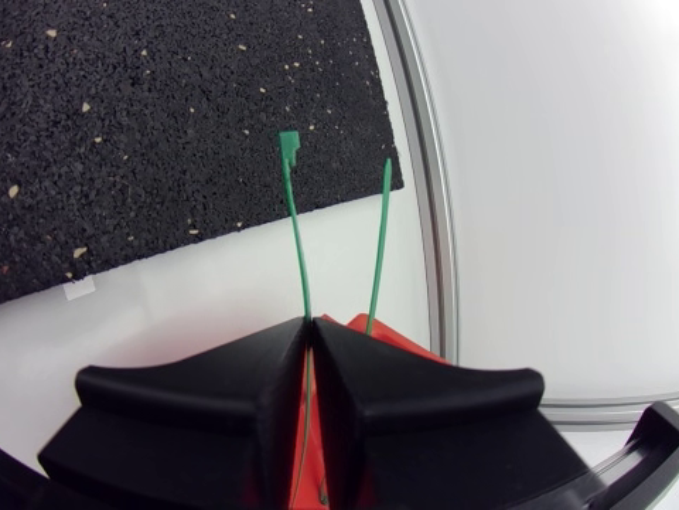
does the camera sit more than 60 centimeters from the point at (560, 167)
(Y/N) N
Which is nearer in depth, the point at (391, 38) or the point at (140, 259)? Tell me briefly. That's the point at (140, 259).
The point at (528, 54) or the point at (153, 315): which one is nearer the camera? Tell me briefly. The point at (153, 315) is nearer the lens.
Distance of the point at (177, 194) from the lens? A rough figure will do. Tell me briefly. Looks like 13 centimeters.
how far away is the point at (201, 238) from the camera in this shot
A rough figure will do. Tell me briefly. I'd say 15 centimeters.
